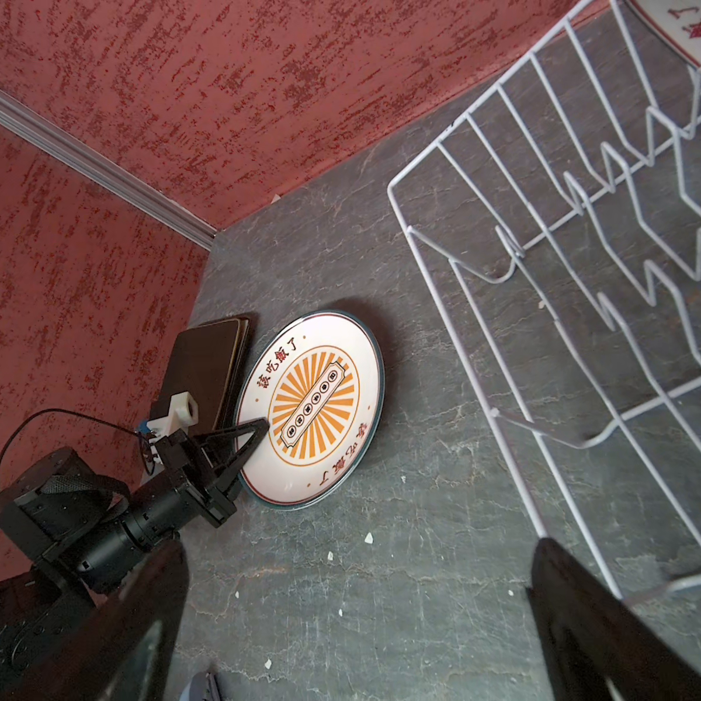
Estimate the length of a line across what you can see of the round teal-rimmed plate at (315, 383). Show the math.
True size ≈ 20.4 cm
Opposite edges: (266, 502), (352, 316)
Size in the image = √((352 − 266)² + (502 − 316)²) = 205 px
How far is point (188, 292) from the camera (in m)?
0.850
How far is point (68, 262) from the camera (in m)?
0.687
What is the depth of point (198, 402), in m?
0.581
